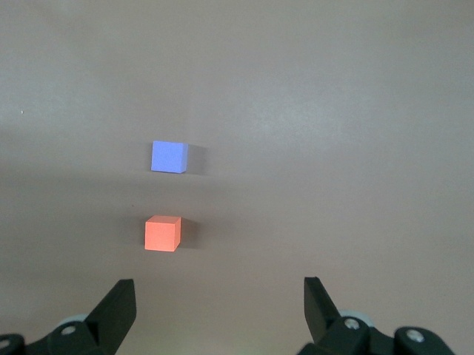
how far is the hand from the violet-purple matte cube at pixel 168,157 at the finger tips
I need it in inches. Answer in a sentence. That's about 17.3 in.
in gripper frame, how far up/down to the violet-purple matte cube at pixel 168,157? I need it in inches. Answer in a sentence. It's 2.2 in up in the gripper's frame.
